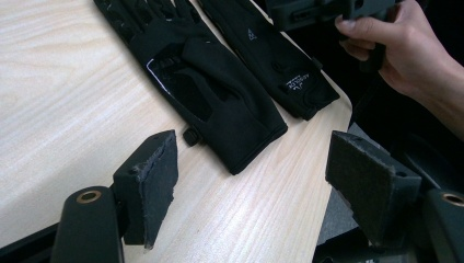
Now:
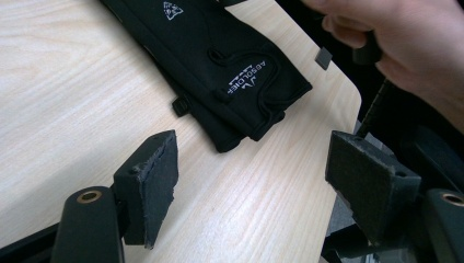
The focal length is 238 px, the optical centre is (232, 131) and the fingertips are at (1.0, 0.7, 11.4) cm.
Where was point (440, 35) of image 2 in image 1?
[429, 54]
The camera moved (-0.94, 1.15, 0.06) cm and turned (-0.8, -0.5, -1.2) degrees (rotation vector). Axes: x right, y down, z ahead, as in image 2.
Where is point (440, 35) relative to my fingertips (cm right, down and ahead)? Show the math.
Match in image 1: (429, 54)
Lens distortion: small
With the camera's turn undone = (429, 54) rotated by (0.8, 0.5, 1.2) degrees = (435, 54)
Shift in y = 54 - 35 = 19 px
Pixels from centre = 54 - 131 = -77 px
Depth = (focal length × move down - pixels from centre × move ahead) / shift = (238 × 1.15 - (-77) × 0.06) / 19 = (273.7 - (-4.62)) / 19 = 278.32 / 19 = 14.6 cm
Right of the camera ≈ 12.9 cm
Down from the camera ≈ -6.0 cm
Offset = (right, down, depth) - fingertips = (12.9, -6.0, 14.6) - (1.0, 0.7, 11.4) = (11.9, -6.7, 3.2) cm
Would closing now pinch that exact spot? no
